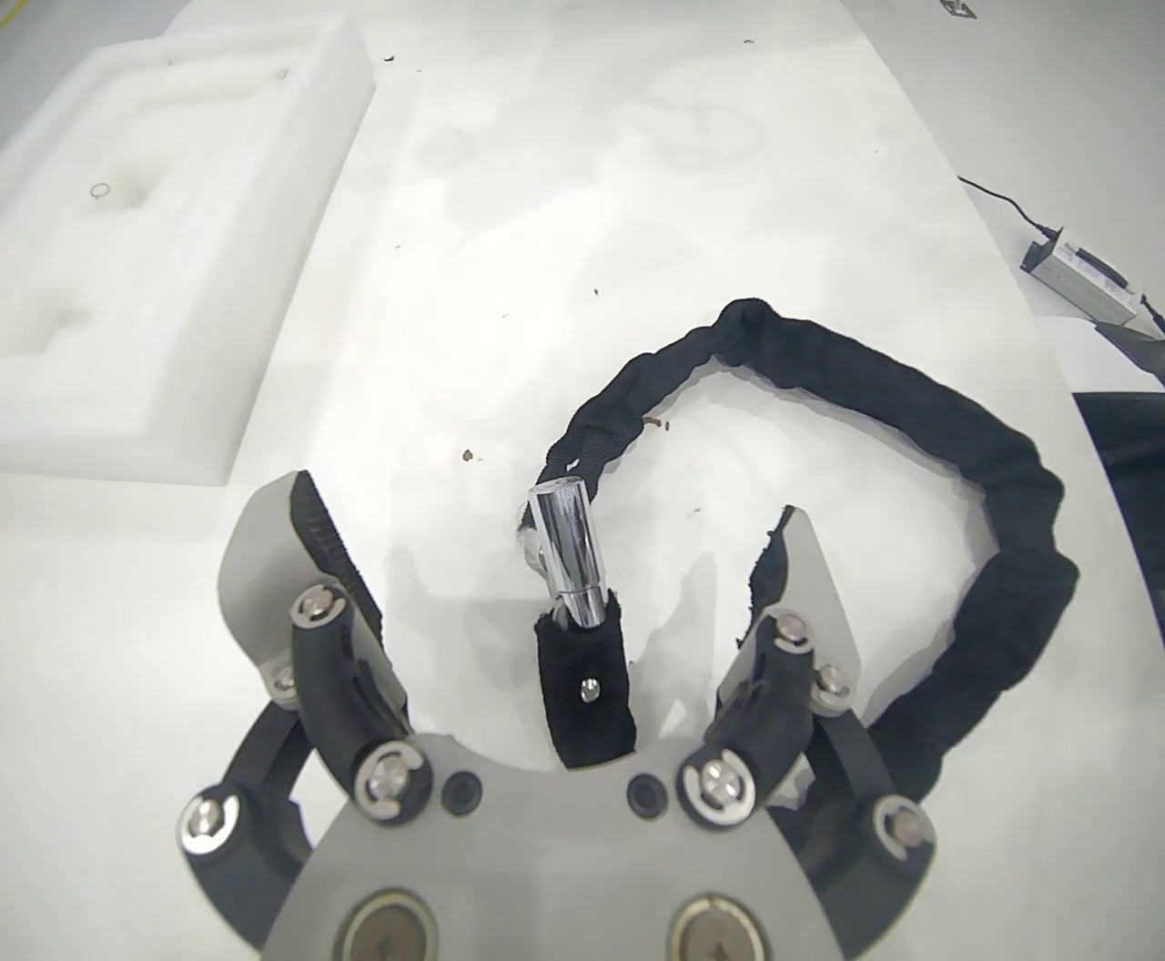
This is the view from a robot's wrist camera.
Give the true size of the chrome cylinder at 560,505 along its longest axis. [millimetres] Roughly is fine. 48 millimetres
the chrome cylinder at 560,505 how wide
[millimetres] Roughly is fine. 19 millimetres
